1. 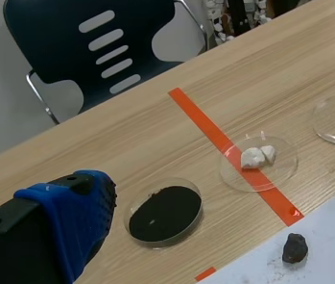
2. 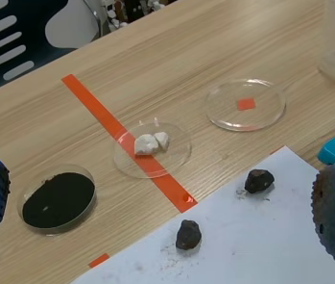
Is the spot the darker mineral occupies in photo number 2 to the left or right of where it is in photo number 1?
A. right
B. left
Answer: B
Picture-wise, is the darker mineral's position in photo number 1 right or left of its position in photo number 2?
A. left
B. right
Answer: B
